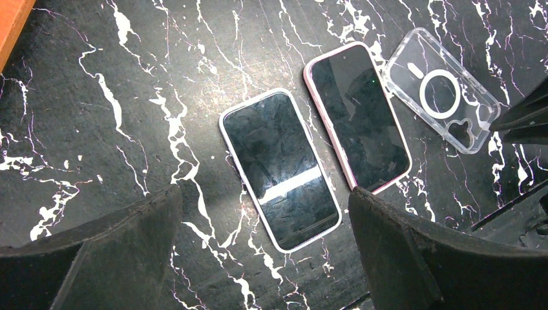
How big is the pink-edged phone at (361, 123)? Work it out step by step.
Real size ≈ 15.1 cm
Endpoints: (331, 51), (387, 186)
Apparent size = sqrt((387 - 331)^2 + (186 - 51)^2) = 146 px
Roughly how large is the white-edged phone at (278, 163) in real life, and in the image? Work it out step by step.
Real size ≈ 15.2 cm
Endpoints: (250, 99), (312, 241)
Apparent size = sqrt((312 - 250)^2 + (241 - 99)^2) = 155 px
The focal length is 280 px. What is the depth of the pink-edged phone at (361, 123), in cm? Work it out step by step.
Distance = focal length * real size / apparent size = 280 * 15.1 / 146 = 29.0 cm
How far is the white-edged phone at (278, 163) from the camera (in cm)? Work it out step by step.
Distance = focal length * real size / apparent size = 280 * 15.2 / 155 = 27.5 cm
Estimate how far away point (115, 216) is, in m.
0.10
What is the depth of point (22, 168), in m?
0.23
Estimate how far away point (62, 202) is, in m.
0.23
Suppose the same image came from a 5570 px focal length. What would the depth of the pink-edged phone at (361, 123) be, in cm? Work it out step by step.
Distance = focal length * real size / apparent size = 5570 * 15.1 / 146 = 576.1 cm
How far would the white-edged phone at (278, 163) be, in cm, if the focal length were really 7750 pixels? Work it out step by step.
Distance = focal length * real size / apparent size = 7750 * 15.2 / 155 = 760.0 cm
